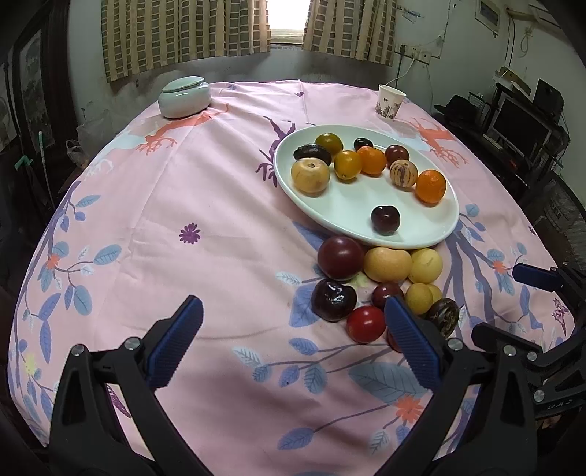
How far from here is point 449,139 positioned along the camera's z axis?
0.433 metres

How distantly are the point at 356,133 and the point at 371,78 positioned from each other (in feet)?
3.261

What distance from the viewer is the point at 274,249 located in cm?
21.9

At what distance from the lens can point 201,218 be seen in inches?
9.47

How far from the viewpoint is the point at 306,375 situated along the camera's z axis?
14.5 cm

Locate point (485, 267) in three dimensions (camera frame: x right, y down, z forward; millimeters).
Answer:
(252, 47, 213)

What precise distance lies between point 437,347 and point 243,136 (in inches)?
15.41

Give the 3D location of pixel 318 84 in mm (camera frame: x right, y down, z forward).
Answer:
(84, -494, 633)

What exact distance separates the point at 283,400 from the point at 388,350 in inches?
3.65

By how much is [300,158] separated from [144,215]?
21.0 cm

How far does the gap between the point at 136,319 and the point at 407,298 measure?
23.9 cm

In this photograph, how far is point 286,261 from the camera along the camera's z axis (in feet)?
0.687

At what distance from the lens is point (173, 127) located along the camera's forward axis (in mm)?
405

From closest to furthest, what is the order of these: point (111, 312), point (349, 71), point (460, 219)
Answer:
point (111, 312) → point (460, 219) → point (349, 71)

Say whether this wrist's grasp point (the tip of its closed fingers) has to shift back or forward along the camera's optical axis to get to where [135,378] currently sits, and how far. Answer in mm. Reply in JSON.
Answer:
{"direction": "back", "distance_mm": 85}

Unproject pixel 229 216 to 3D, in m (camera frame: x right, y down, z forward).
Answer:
(-0.071, -0.018, 0.246)

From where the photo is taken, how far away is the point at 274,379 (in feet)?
0.464

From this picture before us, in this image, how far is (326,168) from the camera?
0.253 metres

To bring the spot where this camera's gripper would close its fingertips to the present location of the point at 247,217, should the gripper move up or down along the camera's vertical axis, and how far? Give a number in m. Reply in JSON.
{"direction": "up", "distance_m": 0.051}

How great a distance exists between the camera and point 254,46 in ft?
2.563

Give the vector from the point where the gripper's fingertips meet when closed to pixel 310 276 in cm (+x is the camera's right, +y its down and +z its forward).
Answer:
(1.6, 0.5, 7.1)

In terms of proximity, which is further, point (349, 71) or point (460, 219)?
point (349, 71)

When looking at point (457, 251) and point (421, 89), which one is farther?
point (421, 89)

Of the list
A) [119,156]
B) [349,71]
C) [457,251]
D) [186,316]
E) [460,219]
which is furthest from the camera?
[349,71]

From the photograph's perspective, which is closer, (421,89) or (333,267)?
(333,267)

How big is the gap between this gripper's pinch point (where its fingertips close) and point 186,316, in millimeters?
63

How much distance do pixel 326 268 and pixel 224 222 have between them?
123 mm
